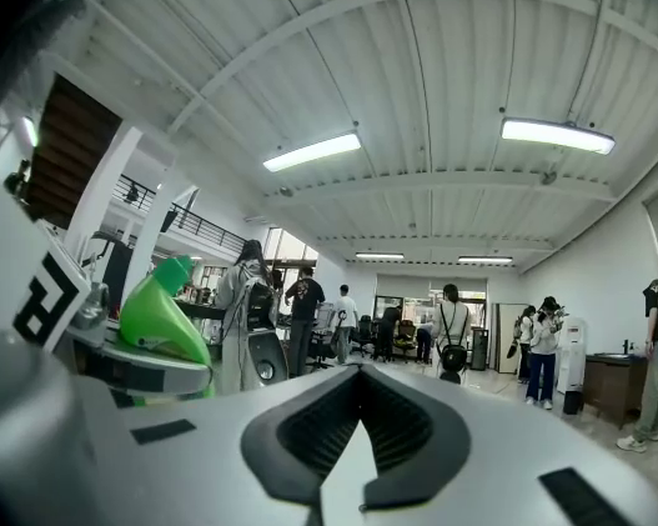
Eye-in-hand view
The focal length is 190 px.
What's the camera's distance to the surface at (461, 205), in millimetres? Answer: 2419 millimetres.
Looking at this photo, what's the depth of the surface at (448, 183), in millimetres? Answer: 1900 millimetres.
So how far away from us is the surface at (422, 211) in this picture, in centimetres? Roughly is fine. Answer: 286 centimetres.
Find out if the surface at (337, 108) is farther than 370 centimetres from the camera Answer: Nope.
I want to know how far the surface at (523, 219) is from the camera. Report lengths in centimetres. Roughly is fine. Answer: 210 centimetres.
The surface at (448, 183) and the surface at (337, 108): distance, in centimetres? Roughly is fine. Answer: 150 centimetres.
